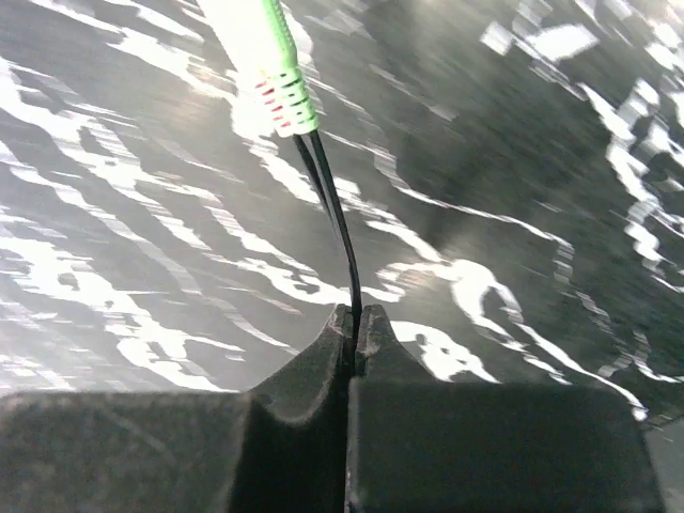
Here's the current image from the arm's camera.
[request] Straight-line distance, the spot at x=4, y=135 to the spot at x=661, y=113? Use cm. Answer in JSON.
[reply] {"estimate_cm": 25.9}
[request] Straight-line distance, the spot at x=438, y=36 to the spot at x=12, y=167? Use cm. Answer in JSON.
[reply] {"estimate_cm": 21.1}
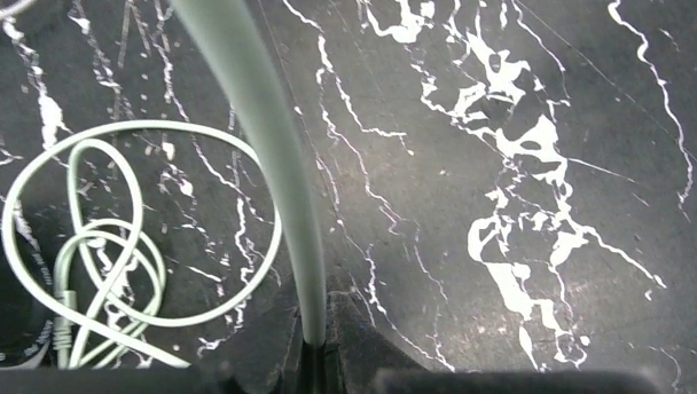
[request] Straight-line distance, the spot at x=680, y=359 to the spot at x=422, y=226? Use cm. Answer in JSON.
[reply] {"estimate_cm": 13.3}
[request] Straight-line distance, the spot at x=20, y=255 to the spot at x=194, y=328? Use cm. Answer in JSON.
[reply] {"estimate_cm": 8.7}
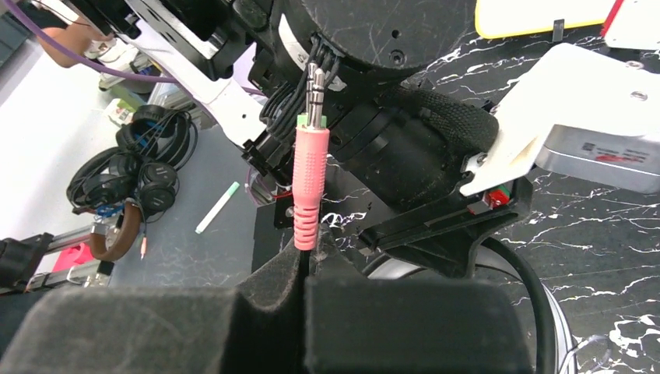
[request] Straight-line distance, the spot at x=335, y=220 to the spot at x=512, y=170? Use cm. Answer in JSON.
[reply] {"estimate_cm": 40.3}
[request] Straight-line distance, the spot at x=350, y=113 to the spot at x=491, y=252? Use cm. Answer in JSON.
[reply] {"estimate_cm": 13.0}
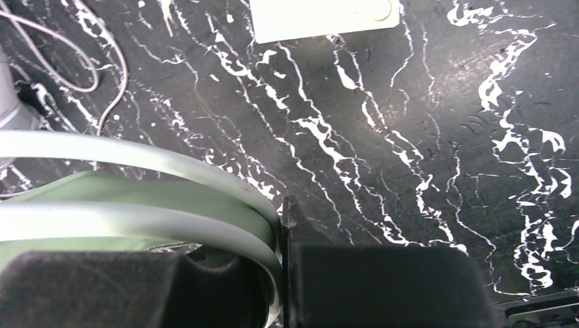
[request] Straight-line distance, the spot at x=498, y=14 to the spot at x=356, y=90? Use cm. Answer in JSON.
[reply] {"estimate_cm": 12.3}
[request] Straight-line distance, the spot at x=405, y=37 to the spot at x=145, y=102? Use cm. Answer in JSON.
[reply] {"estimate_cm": 27.9}
